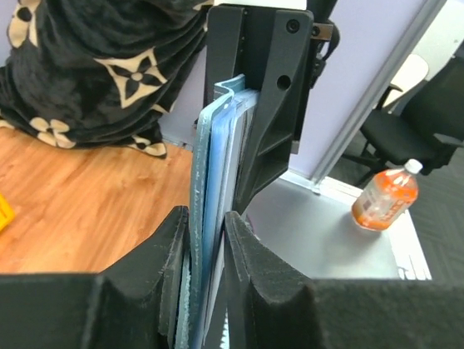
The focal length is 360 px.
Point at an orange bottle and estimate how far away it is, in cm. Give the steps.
Position in the image: (390, 194)
Endpoints: (358, 224), (419, 163)
Apparent span = sqrt((419 - 358)**2 + (224 - 163)**2) = 86 px
True span ~ 20.4 cm
Depth = focal length * true span / apparent span = 360 * 20.4 / 86 = 85.4 cm
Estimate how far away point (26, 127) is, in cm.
78.7
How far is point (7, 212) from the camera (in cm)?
59.3
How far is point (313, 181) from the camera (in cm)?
98.7
